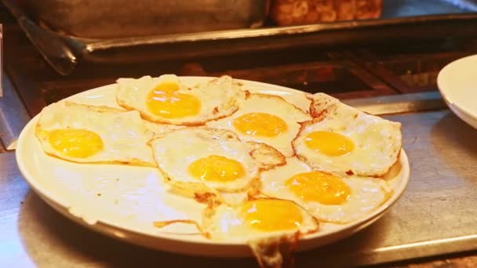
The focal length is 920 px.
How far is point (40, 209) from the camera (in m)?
0.734
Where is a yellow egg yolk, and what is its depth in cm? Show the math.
Location: (319, 187)
Endpoints: (285, 182), (350, 193)
Span in pixels = sqrt((350 - 285)^2 + (193 - 182)^2) = 66 px
Real span: about 5.1 cm
Distance from the camera = focal length * real span / span in pixels = 920 * 5.1 / 66 = 71.1 cm
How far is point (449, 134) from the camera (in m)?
0.911
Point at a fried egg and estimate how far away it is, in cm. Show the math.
Location: (212, 158)
Endpoints: (154, 152), (284, 163)
Span in pixels = sqrt((284 - 154)^2 + (163 - 152)^2) = 130 px
Real span: about 10.5 cm
Distance from the camera = focal length * real span / span in pixels = 920 * 10.5 / 130 = 74.3 cm
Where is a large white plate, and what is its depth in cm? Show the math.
Location: (148, 193)
Endpoints: (23, 174), (384, 211)
Span in pixels = sqrt((384 - 23)^2 + (211 - 174)^2) = 363 px
Real span: about 27.2 cm
Distance from the camera = focal length * real span / span in pixels = 920 * 27.2 / 363 = 68.9 cm
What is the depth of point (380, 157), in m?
0.757
